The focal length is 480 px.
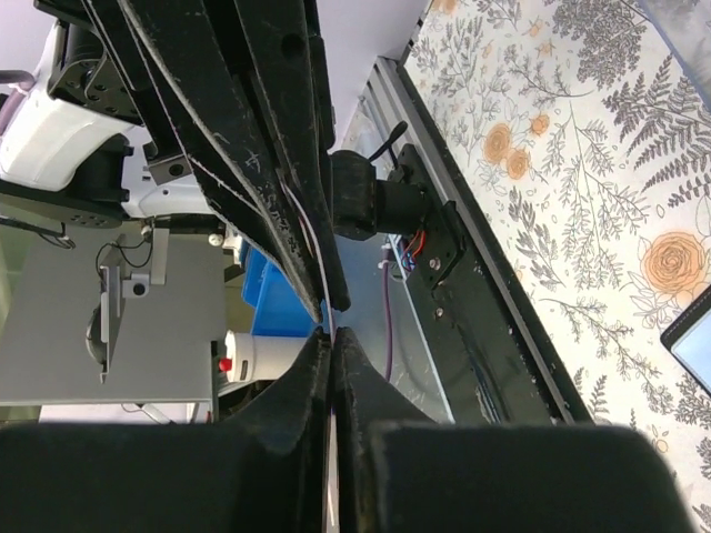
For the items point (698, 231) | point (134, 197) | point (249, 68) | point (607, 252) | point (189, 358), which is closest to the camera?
point (249, 68)

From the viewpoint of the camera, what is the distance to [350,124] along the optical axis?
842 mm

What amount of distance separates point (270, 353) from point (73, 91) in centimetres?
62.9

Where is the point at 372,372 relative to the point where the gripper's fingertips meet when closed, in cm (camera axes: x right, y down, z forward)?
(1.0, 0.3, -4.6)

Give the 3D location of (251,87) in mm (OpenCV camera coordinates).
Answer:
(-32, -54, 145)

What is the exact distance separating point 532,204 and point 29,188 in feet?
1.464

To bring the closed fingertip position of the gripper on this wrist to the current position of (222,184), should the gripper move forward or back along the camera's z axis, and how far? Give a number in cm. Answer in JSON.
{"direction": "forward", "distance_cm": 3.4}

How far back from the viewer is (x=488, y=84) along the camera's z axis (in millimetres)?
503

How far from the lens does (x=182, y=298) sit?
261.5 cm

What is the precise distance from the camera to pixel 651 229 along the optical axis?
0.328 meters

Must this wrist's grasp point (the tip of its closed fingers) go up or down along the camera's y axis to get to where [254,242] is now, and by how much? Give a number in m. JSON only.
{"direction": "up", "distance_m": 0.029}

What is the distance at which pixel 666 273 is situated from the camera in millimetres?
317

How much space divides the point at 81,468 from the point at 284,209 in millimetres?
120

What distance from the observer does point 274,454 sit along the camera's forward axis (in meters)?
0.041

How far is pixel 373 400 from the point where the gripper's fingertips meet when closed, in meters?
0.063

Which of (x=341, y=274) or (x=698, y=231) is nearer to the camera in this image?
(x=341, y=274)

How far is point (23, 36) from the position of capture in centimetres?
62.4

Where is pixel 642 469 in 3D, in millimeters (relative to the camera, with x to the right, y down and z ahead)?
(19, 13, 32)

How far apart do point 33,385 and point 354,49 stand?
213.2cm

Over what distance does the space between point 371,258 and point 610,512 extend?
2.277 ft

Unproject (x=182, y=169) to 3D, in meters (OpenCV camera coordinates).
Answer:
(-0.071, -0.040, 0.194)

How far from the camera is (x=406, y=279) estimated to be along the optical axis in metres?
0.617

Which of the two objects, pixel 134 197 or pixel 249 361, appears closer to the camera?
pixel 134 197

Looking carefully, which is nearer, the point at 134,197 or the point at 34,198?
the point at 34,198

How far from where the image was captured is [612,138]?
361mm

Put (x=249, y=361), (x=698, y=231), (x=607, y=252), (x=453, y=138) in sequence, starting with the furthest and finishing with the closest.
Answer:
(x=249, y=361), (x=453, y=138), (x=607, y=252), (x=698, y=231)

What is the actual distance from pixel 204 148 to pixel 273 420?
123 millimetres
